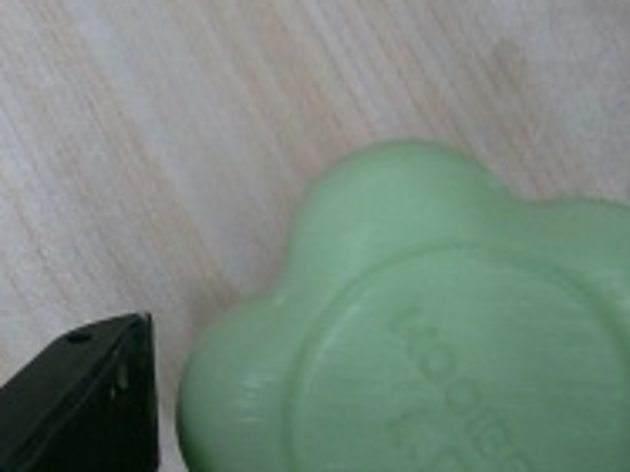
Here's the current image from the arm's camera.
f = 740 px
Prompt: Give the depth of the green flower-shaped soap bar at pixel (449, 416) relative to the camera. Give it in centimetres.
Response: Around 8 cm.

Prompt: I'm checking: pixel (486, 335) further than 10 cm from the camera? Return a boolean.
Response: False

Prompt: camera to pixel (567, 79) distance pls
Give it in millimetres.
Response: Approximately 115 mm.

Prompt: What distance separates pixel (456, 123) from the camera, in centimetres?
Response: The depth is 12 cm.

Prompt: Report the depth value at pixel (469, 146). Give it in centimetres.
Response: Approximately 11 cm.

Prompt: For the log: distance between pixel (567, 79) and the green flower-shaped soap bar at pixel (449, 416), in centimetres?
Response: The distance is about 6 cm.

